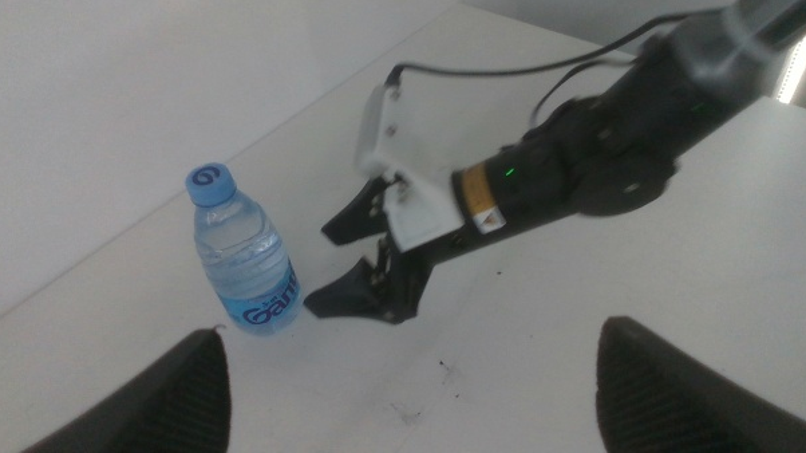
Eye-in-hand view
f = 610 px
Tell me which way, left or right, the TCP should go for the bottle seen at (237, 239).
left
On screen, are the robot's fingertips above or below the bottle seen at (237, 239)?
below
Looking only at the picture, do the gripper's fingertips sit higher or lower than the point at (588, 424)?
higher
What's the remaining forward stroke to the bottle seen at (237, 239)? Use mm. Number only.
301
